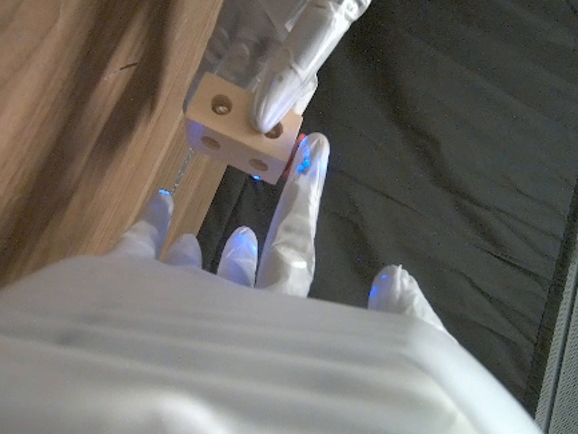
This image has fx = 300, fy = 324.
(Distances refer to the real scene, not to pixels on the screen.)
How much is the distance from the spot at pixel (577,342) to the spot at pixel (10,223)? 1604 mm
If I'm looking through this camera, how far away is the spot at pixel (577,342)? 1173 mm
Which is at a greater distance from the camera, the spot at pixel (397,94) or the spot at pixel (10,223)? the spot at pixel (397,94)
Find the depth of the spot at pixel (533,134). 839 mm
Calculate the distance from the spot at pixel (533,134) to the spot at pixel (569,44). 277 mm
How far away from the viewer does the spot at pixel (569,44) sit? 914 mm
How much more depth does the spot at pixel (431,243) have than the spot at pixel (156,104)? 458 mm
